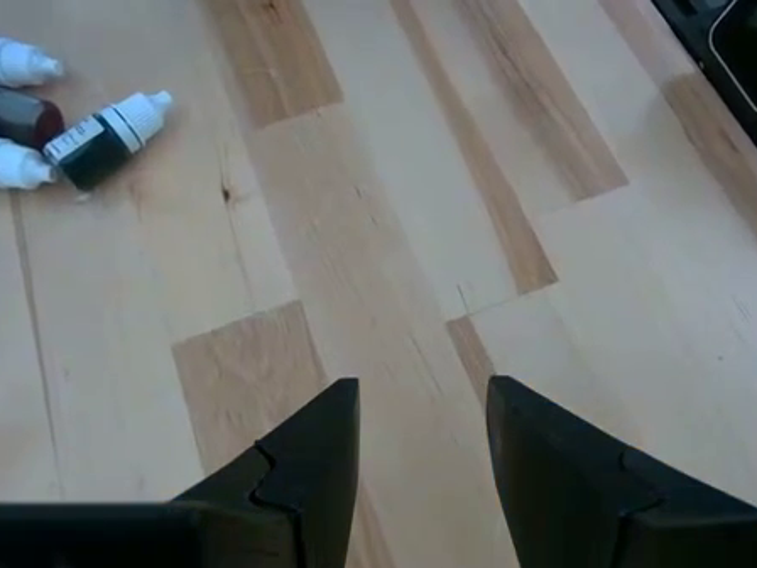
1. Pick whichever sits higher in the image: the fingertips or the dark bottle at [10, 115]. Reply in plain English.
The dark bottle at [10, 115] is higher in the image.
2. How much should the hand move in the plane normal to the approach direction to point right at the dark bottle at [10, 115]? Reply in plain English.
To line the gripper up with the dark bottle at [10, 115] in its own frame, it should move 0.144m left and 0.054m up.
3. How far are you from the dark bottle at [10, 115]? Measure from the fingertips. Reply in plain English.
The dark bottle at [10, 115] sits 0.191m from the gripper's fingertips.
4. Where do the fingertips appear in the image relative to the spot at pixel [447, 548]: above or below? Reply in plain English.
The fingertips appear above the spot at pixel [447, 548] in the image.
